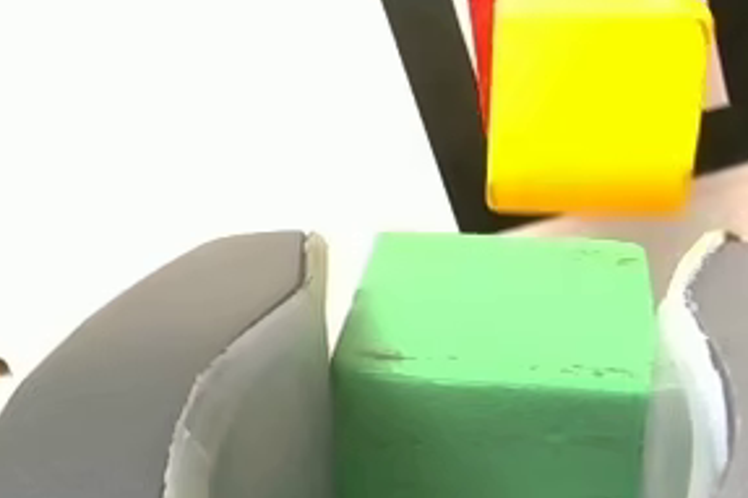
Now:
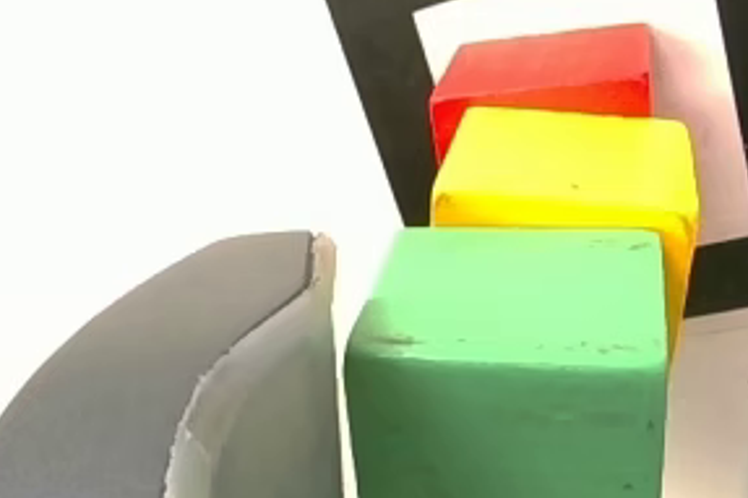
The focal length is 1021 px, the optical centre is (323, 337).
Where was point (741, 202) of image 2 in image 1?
[712, 76]
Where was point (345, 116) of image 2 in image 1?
[368, 20]
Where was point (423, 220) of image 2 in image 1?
[438, 112]
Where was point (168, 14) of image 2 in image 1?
out of view
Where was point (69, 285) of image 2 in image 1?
[107, 201]
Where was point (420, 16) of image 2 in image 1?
out of view
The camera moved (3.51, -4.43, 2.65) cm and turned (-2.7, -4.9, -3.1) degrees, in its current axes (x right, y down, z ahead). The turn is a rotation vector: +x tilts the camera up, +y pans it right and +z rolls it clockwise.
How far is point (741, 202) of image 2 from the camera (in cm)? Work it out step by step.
In image 1: (712, 76)
Lens distortion: small
Corrected for the turn = (712, 76) rotated by (2.7, 4.9, 3.1) degrees = (837, 38)
Shift in y = 38 - 202 = -164 px
Pixels from centre = 38 - 337 = -299 px
Depth = (focal length × move down - pixels from centre × move ahead) / shift = (1021 × (-4.43) - (-299) × 2.65) / (-164) = (-4523.03 - (-792.35)) / (-164) = -3730.68 / (-164) = 22.7 cm
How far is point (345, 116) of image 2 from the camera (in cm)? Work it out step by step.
In image 1: (368, 20)
Lens distortion: small
Corrected for the turn = (368, 20) rotated by (2.7, 4.9, 3.1) degrees = (476, -31)
Shift in y = -31 - 116 = -147 px
Pixels from centre = -31 - 337 = -368 px
Depth = (focal length × move down - pixels from centre × move ahead) / shift = (1021 × (-4.43) - (-368) × 2.65) / (-147) = (-4523.03 - (-975.2)) / (-147) = -3547.83 / (-147) = 24.1 cm
